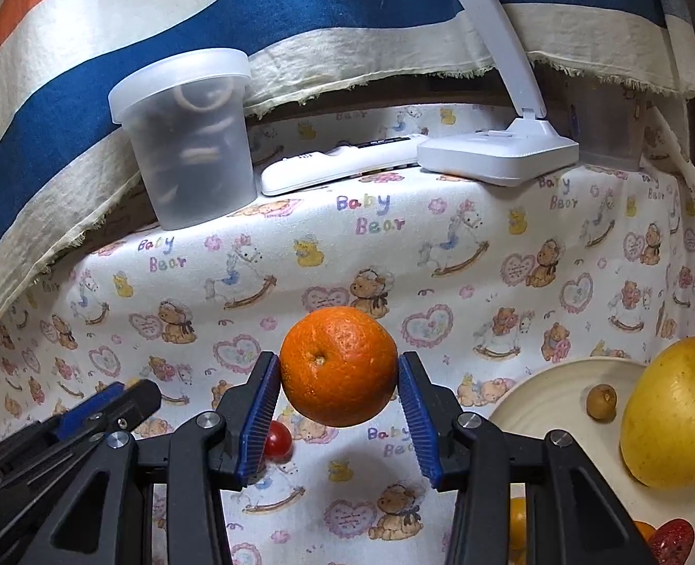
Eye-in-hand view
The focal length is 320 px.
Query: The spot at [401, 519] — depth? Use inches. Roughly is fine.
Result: 5 inches.
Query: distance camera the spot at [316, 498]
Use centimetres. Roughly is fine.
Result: 16 centimetres.
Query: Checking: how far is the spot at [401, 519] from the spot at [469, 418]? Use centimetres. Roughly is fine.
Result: 11 centimetres.
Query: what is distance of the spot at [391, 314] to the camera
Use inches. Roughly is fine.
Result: 8 inches.
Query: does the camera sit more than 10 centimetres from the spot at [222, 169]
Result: Yes.
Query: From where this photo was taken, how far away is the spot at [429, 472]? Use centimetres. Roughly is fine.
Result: 7 centimetres.
